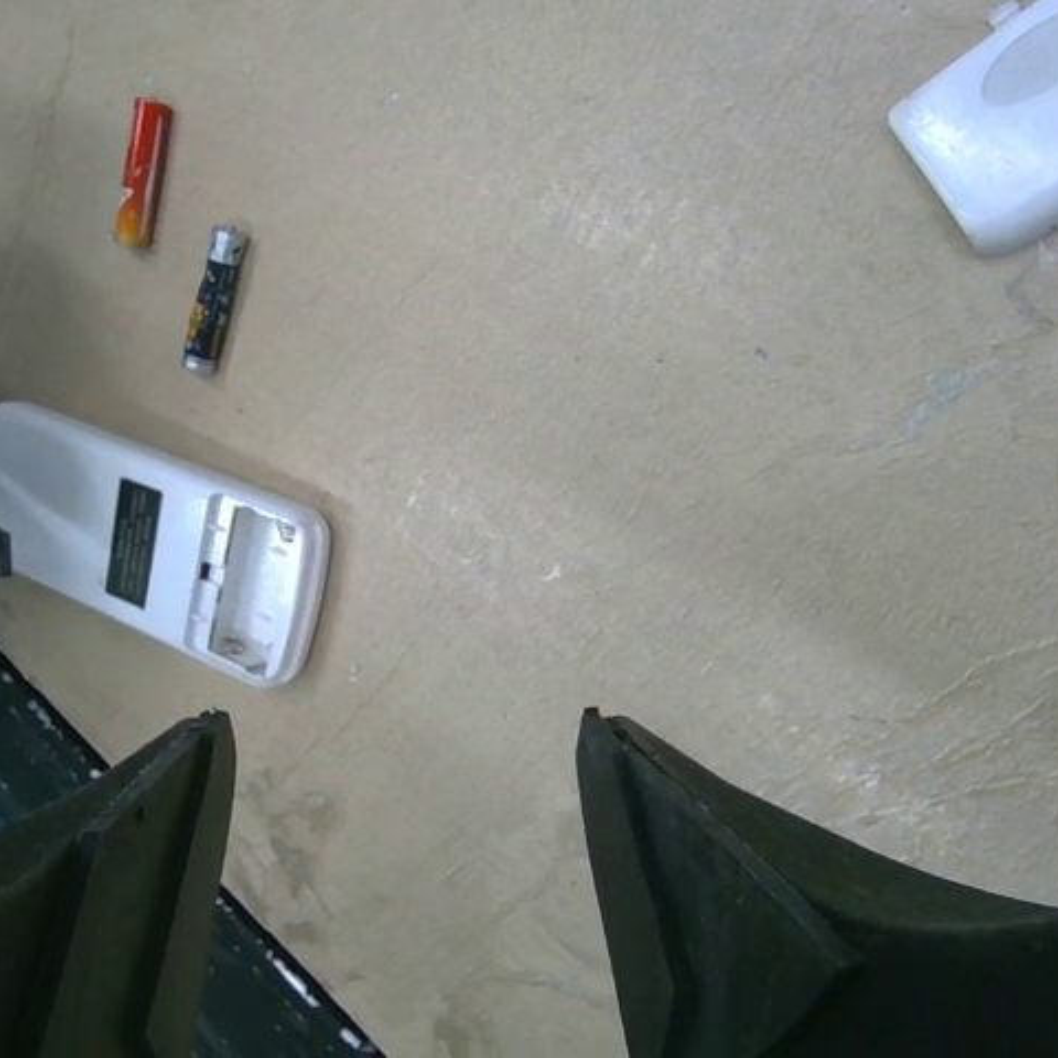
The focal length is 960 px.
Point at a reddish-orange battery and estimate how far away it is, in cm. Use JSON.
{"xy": [144, 166], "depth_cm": 28.5}
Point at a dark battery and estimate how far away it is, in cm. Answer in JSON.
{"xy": [210, 320], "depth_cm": 27.7}
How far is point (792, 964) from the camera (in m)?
0.064
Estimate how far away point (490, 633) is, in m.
0.247
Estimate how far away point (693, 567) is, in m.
0.216
